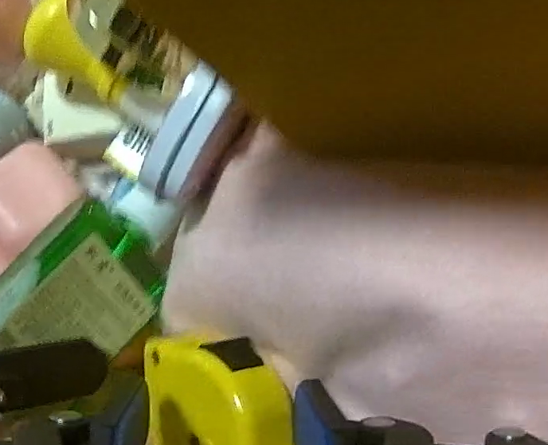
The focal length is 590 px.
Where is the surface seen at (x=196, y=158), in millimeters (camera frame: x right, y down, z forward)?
(-22, -19, 172)

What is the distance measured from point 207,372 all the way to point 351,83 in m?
0.07

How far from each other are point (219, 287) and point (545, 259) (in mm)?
91

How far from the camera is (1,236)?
221 millimetres

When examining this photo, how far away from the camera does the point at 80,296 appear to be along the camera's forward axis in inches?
6.91

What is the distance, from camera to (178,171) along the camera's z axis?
174mm

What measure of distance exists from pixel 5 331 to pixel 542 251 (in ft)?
0.48

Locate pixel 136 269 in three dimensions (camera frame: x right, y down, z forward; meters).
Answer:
(-0.043, 0.015, 0.184)

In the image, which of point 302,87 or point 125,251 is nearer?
point 302,87

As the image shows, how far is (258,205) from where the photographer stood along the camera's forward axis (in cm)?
16.3

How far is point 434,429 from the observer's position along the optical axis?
0.372ft

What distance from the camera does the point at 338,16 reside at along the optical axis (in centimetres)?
10.6

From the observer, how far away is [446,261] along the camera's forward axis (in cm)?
12.1

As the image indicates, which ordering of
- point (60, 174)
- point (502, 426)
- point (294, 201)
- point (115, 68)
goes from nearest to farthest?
point (502, 426) < point (294, 201) < point (115, 68) < point (60, 174)

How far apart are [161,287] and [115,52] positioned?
84 mm

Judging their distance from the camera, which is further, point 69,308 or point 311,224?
point 69,308

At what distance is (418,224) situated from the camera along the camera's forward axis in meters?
0.13

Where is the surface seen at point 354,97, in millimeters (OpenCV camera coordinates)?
(18, -28, 131)

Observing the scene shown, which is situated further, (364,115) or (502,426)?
(364,115)

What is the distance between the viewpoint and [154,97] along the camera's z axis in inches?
8.48

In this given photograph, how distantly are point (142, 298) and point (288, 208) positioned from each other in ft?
0.20

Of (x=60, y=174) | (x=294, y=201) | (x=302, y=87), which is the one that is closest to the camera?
(x=302, y=87)

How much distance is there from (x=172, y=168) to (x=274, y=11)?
7.6 cm
